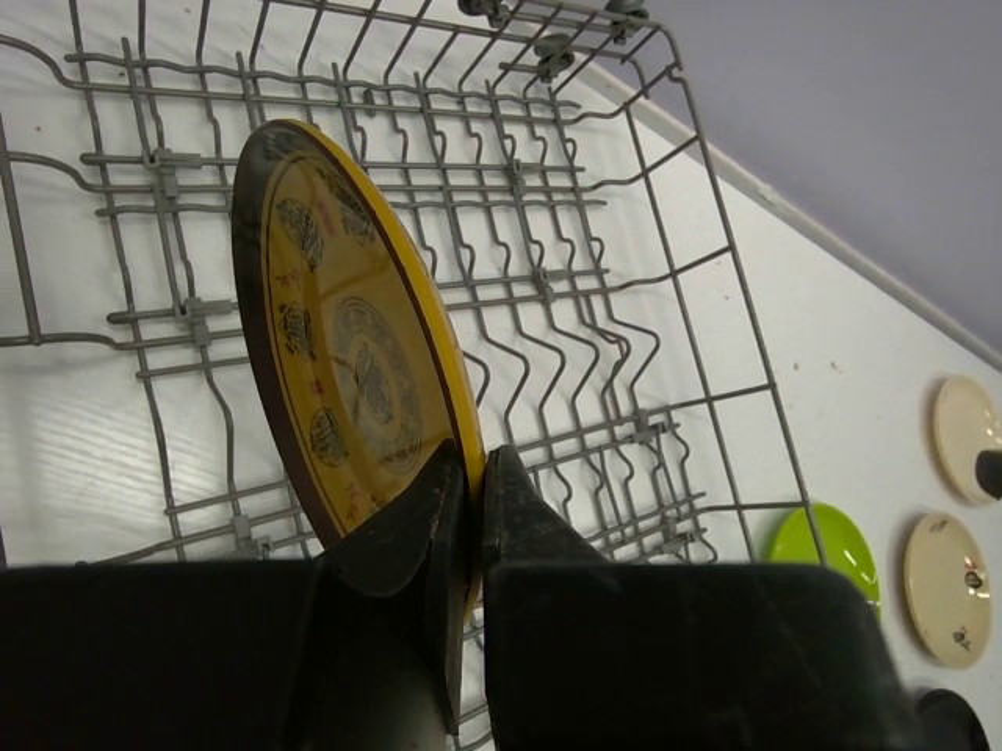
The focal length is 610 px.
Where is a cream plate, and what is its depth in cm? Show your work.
Position in the image: (947, 587)
Opposite edges: (942, 513), (952, 666)
Span in the image = √((952 − 942)² + (666 − 513)²) = 153 px
Actual span ≈ 14.9 cm
Depth = focal length × actual span ÷ span in the image = 610 × 14.9 ÷ 153 = 59.4 cm
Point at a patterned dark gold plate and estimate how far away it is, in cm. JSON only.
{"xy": [356, 359], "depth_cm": 19.2}
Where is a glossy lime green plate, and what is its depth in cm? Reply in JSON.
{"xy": [847, 548], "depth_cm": 54.9}
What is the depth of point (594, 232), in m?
0.483
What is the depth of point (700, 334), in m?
0.522
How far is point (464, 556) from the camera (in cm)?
12.3
